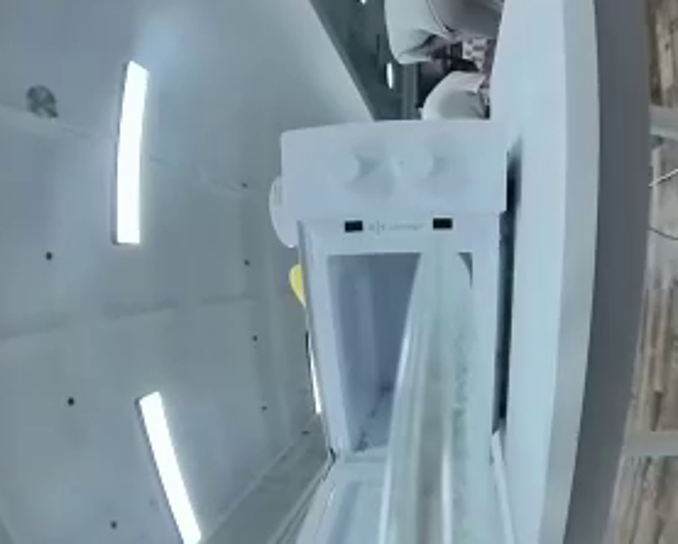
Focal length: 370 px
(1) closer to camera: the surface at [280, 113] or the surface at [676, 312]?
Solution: the surface at [676, 312]
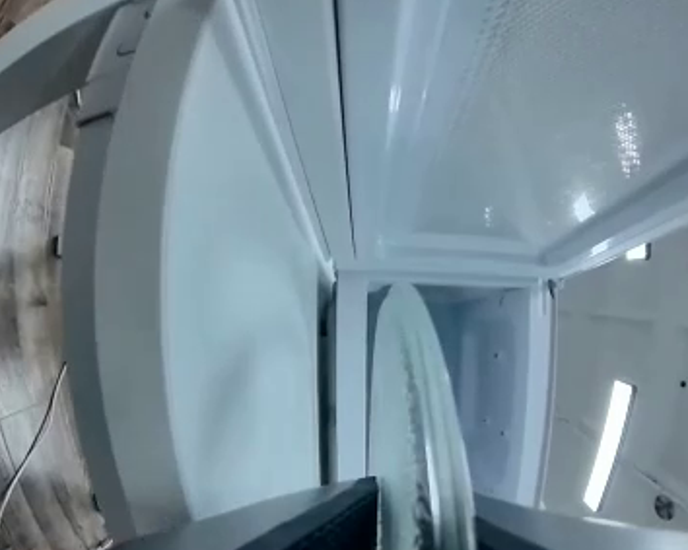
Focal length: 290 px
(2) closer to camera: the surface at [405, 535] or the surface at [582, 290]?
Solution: the surface at [405, 535]
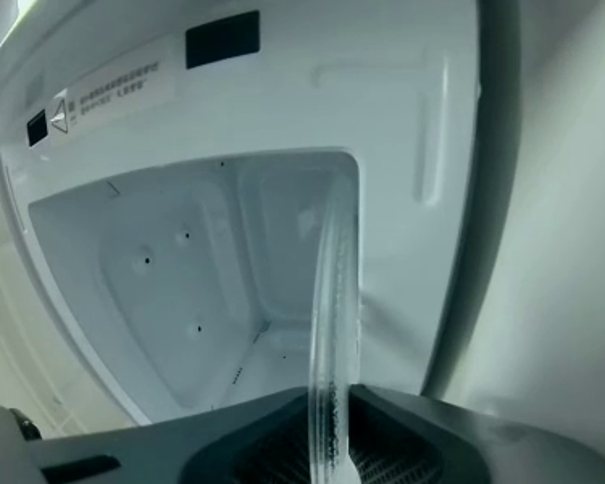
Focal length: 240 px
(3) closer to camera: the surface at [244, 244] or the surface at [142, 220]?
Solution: the surface at [142, 220]
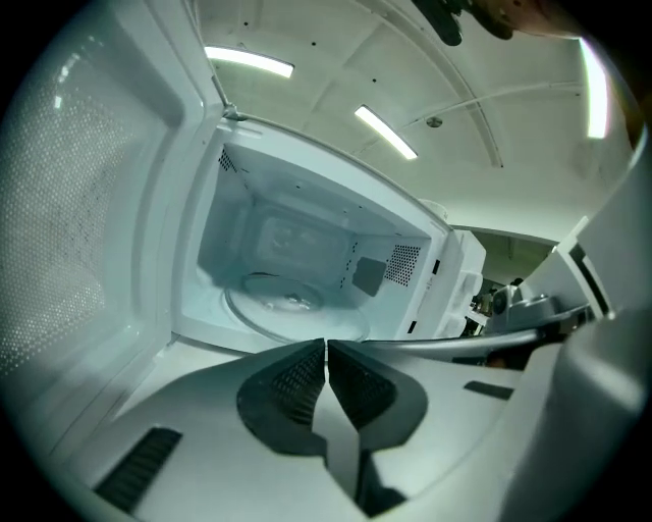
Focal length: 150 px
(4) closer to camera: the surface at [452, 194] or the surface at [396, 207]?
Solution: the surface at [396, 207]
